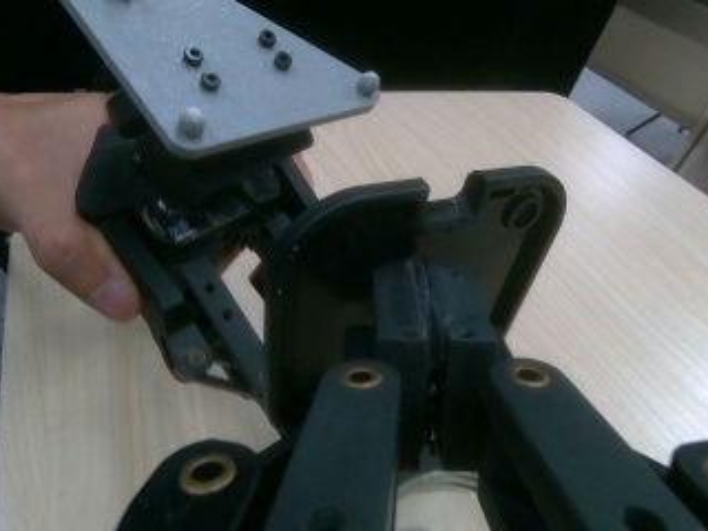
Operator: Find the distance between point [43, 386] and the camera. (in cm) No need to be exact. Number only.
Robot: 22
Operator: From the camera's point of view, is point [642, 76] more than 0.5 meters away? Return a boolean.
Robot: true
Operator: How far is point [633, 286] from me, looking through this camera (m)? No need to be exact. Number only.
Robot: 0.35
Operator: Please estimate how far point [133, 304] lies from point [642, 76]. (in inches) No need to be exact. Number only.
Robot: 46
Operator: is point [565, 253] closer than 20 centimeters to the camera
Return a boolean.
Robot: false
